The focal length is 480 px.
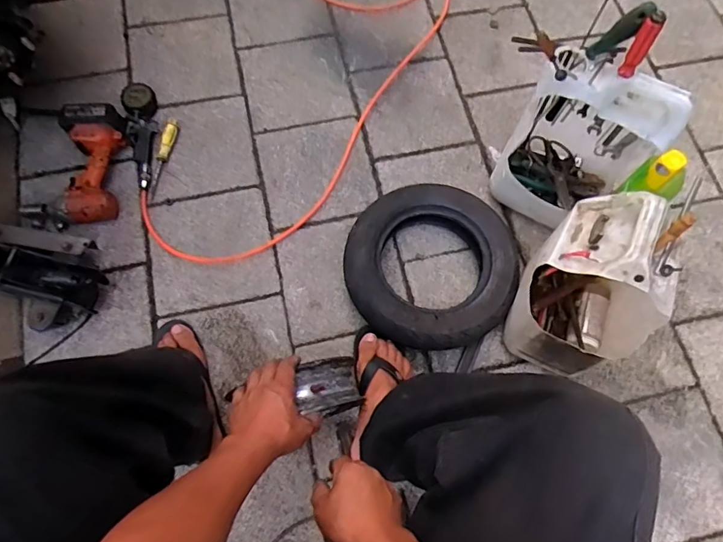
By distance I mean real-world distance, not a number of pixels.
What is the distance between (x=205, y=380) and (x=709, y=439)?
0.927 m

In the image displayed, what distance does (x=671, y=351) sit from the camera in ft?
3.085

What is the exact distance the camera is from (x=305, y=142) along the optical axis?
106.2 centimetres

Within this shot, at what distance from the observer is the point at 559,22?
123.9 cm

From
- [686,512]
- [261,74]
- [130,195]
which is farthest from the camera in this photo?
[261,74]

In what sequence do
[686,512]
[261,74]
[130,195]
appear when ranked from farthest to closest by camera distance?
[261,74], [130,195], [686,512]

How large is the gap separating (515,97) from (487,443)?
0.881 m

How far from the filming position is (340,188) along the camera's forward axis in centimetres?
103.0

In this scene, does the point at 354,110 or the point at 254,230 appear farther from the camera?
the point at 354,110

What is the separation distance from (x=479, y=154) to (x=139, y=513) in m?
0.938

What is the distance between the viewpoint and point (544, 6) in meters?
1.259

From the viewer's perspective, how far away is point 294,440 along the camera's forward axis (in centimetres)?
58.5

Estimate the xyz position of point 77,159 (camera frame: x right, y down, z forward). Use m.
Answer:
(-0.601, -0.235, 1.023)

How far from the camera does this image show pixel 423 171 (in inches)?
41.79

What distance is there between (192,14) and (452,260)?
0.860m

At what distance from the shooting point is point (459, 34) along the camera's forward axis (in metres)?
1.192

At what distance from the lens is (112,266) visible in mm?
945

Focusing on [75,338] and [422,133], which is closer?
[75,338]

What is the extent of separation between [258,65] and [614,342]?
0.960 metres

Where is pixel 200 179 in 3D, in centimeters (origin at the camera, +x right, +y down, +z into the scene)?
(-33.6, -18.9, 100.4)

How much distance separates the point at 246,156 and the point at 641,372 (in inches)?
36.19

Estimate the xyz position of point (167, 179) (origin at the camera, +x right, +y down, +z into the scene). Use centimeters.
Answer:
(-41.0, -19.1, 101.8)

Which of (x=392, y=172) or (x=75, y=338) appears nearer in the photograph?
(x=75, y=338)
